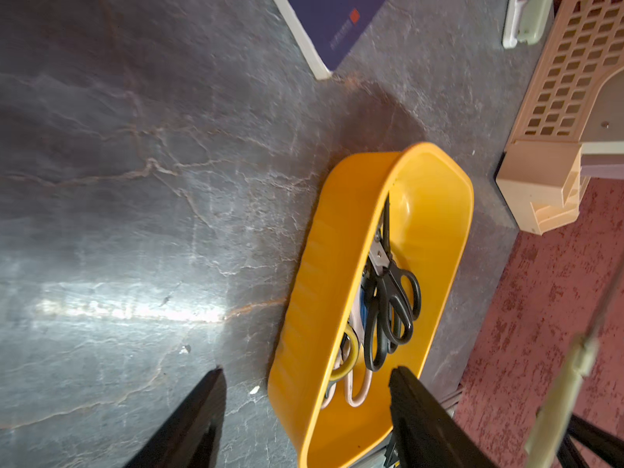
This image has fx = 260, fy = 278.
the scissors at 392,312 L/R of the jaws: right
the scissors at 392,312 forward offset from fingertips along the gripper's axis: 13.6cm
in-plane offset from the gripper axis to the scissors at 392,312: 8.4cm right and 9.7cm down
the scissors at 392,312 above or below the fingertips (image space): above
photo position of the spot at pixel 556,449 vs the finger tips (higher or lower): lower
